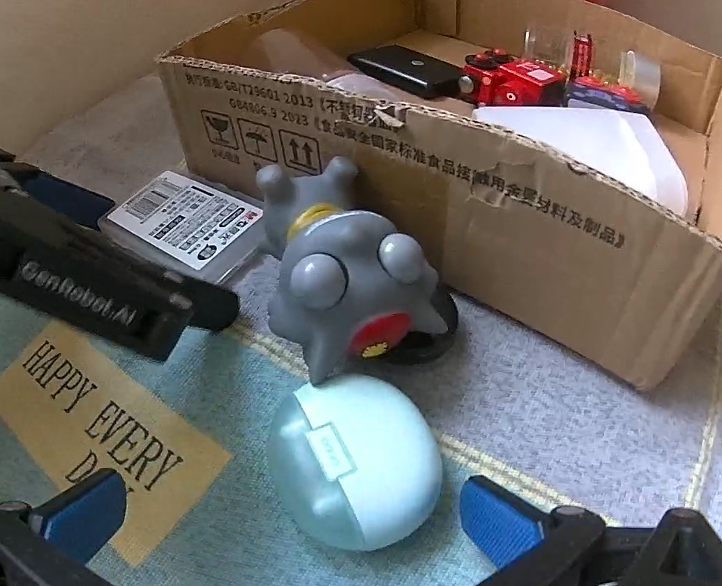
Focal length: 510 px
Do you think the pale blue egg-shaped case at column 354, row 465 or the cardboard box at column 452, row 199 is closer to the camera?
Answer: The pale blue egg-shaped case.
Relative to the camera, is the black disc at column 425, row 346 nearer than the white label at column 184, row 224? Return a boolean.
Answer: True
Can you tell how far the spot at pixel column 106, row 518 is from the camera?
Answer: ~10.4 centimeters.
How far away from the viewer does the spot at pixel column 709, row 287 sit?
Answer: ~13.1 centimeters.
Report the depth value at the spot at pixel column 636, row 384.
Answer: ~17.4 centimeters.
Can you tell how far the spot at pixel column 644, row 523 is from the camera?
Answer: ~14.6 centimeters.
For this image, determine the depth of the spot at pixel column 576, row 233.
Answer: ~15.4 centimeters.
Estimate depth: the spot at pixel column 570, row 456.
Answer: ~16.5 centimeters.
